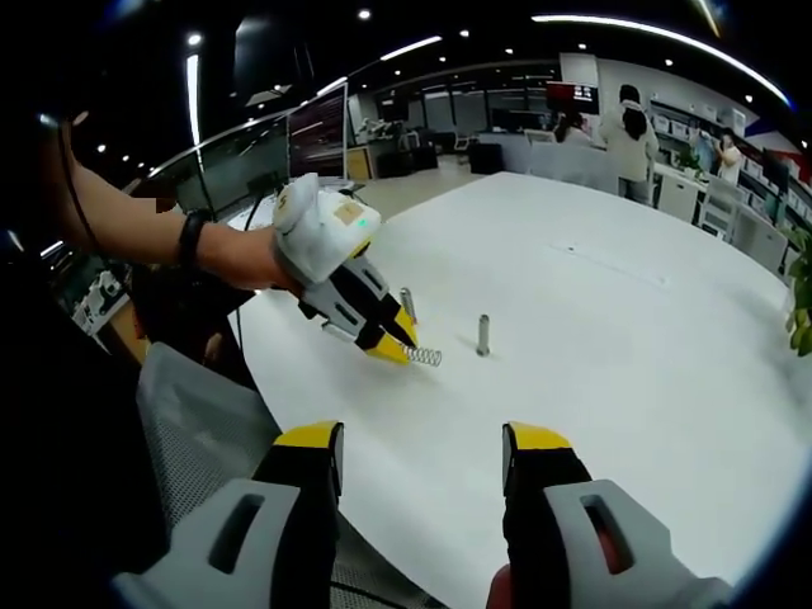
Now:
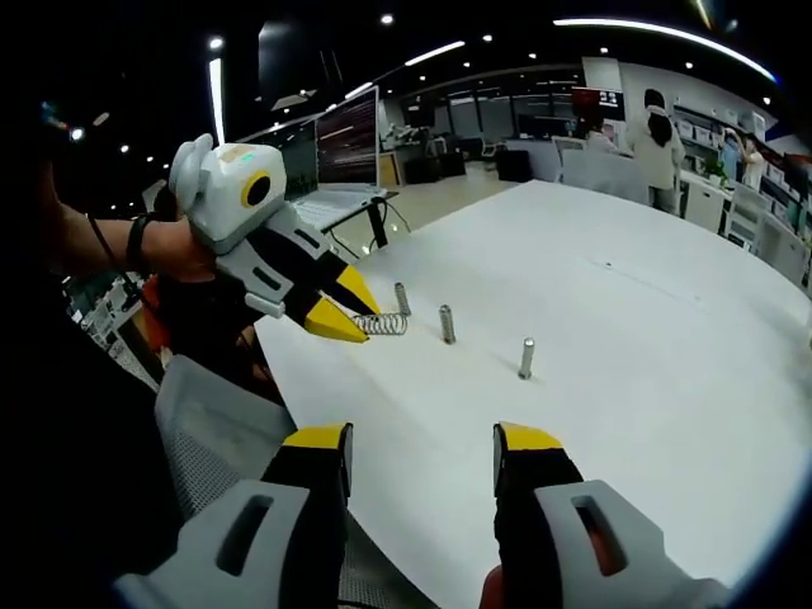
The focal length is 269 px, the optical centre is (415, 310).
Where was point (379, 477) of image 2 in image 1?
[347, 453]
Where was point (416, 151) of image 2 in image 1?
[389, 145]
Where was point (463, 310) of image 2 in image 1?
[425, 292]
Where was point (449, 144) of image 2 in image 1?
[422, 137]
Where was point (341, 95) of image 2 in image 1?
[313, 91]
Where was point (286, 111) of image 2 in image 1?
[260, 106]
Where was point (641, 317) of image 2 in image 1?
[604, 298]
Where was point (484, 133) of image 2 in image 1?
[457, 127]
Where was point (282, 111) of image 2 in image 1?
[256, 106]
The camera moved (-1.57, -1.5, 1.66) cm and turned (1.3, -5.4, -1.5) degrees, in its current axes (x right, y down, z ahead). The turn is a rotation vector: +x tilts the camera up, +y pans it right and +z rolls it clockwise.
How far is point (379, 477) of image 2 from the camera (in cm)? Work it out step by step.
Same point in image 1: (347, 453)
Lens distortion: too large to triangulate
Depth by eye: about 23.2 cm
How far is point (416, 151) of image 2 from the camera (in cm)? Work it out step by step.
Same point in image 1: (389, 145)
Lens distortion: too large to triangulate
Depth by eye: about 462.3 cm
